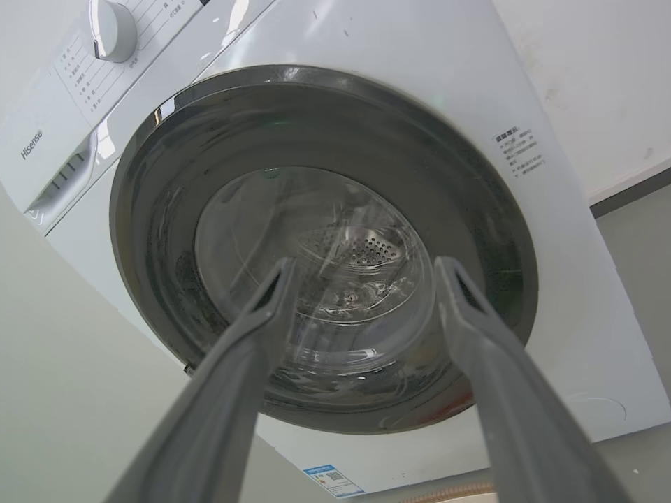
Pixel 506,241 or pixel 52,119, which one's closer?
pixel 506,241
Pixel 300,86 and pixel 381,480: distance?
67.8 centimetres
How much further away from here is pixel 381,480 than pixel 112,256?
14.9 centimetres
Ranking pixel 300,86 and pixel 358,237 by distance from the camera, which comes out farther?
pixel 358,237
